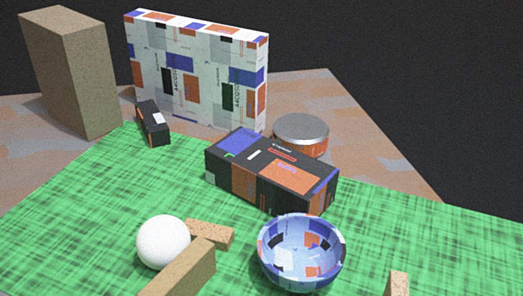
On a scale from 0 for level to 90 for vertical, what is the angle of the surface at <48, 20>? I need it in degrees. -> 0
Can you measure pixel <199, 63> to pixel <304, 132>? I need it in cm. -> 18.6
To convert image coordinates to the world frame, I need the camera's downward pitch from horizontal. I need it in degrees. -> 35
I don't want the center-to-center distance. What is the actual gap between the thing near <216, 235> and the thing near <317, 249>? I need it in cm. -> 3.9
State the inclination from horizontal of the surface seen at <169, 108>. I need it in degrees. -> 90
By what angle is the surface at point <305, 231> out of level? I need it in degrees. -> 68
